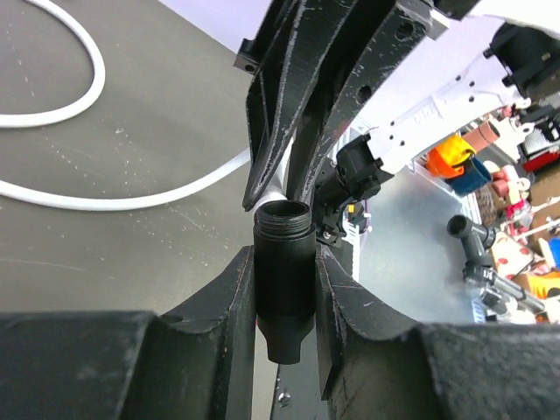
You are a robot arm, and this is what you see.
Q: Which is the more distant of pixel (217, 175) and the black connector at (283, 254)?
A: Pixel (217, 175).
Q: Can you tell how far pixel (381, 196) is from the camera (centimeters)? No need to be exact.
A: About 76 cm.
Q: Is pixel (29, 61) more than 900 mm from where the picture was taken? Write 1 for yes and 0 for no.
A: 0
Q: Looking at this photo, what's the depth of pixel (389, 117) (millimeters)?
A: About 835 mm.
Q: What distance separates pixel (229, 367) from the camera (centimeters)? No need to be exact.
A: About 7 cm.
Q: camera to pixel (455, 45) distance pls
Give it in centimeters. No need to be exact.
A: About 67 cm.
